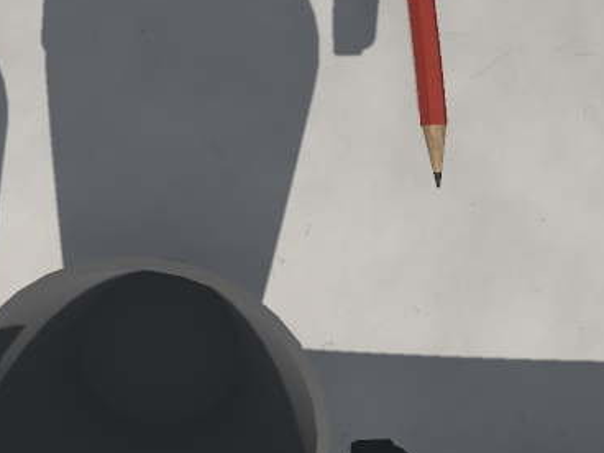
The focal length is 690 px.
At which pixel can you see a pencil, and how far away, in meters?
[420,12], 0.230 meters

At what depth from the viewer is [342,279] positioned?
9.63 inches

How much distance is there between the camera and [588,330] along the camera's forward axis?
26.1cm

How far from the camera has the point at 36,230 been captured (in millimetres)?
228

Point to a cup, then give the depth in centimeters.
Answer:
[143, 429], 23.2 centimeters

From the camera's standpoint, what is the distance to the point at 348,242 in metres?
0.244

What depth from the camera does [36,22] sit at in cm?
22.1

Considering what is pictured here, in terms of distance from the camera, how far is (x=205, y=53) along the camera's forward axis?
0.756ft

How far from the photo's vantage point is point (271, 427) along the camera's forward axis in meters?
0.191
